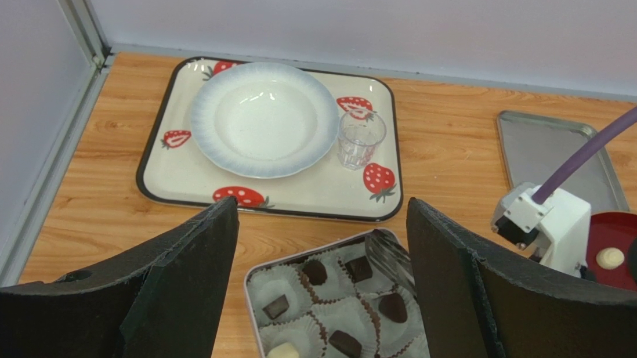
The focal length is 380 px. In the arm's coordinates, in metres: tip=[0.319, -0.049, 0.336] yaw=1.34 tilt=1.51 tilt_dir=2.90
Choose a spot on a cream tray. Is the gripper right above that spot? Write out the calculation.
Cream tray: at (313, 192)
Going straight down, the gripper lands at: (284, 347)
Gap right in the image ≈ 0.027 m
Gap up in the image ≈ 0.199 m
Image right, in the arm's axes = (cos(yaw), sin(yaw)) = (cos(1.34), sin(1.34)) = (0.229, 0.973)
Image up, in the arm's axes = (-sin(yaw), cos(yaw)) = (-0.973, 0.229)
Move = gap right * image right + gap up * image up = 0.027 * (0.229, 0.973) + 0.199 * (-0.973, 0.229) = (-0.187, 0.072) m
New position = tip + move = (0.319, -0.049) + (-0.187, 0.072) = (0.132, 0.023) m
Distance to move = sqrt((-0.187)^2 + 0.072^2) = 0.200 m
Lined up (within 0.02 m)? 0.200 >= 0.02, so no
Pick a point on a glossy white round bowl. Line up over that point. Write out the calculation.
Glossy white round bowl: at (263, 119)
Going straight down, the gripper lands at: (284, 347)
Gap right in the image ≈ -0.053 m
Gap up in the image ≈ 0.307 m
Image right, in the arm's axes = (cos(yaw), sin(yaw)) = (cos(1.34), sin(1.34)) = (0.229, 0.973)
Image up, in the arm's axes = (-sin(yaw), cos(yaw)) = (-0.973, 0.229)
Move = gap right * image right + gap up * image up = -0.053 * (0.229, 0.973) + 0.307 * (-0.973, 0.229) = (-0.311, 0.019) m
New position = tip + move = (0.319, -0.049) + (-0.311, 0.019) = (0.008, -0.030) m
Distance to move = sqrt((-0.311)^2 + 0.019^2) = 0.312 m
Already lined up (within 0.02 m)? 0.312 >= 0.02, so no
